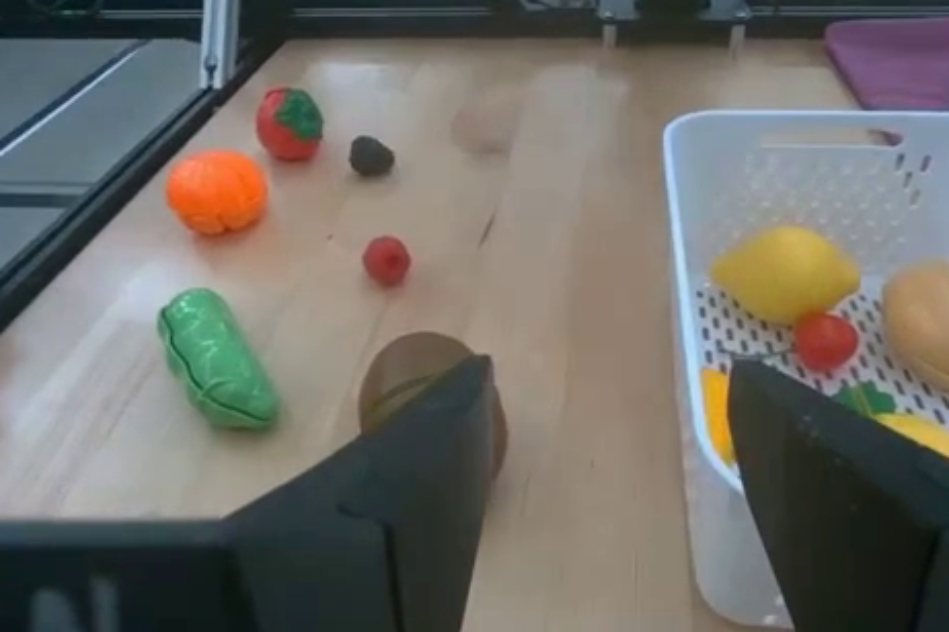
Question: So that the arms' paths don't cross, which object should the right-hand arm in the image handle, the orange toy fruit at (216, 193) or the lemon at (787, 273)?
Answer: the lemon

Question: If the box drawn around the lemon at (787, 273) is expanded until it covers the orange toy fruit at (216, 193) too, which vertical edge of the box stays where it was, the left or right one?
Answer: right

